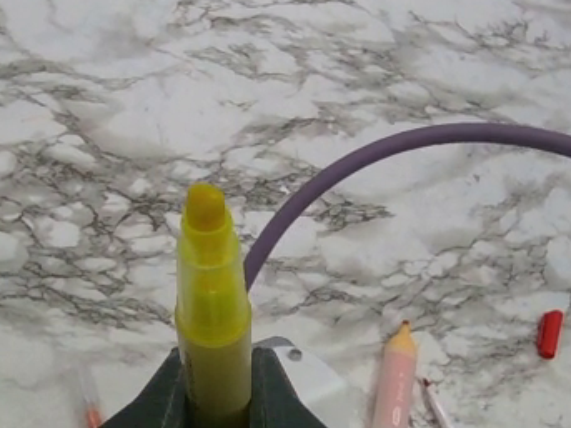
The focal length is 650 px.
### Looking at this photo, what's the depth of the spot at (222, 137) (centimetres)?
52.7 cm

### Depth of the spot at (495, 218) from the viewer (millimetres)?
570 mm

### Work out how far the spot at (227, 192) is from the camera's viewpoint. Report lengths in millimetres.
497 mm

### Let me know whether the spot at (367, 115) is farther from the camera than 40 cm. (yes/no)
yes

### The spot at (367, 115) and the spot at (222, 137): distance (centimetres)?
14.0 cm

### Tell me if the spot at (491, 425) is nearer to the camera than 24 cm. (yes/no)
no

